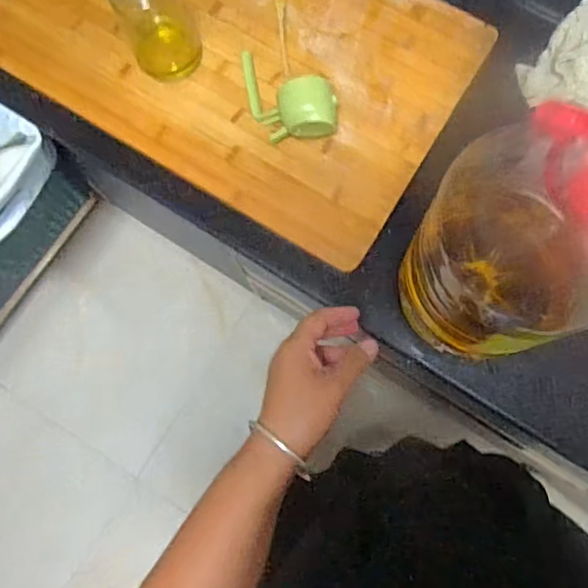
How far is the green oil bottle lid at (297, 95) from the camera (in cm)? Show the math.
Edges: (247, 97), (337, 97)
Actual size: about 10.0 cm
Apparent size = 337 - 247 = 90 px
Focal length: about 550 px
Distance from the camera = focal length * actual size / apparent size = 550 * 10.0 / 90 = 61.1 cm
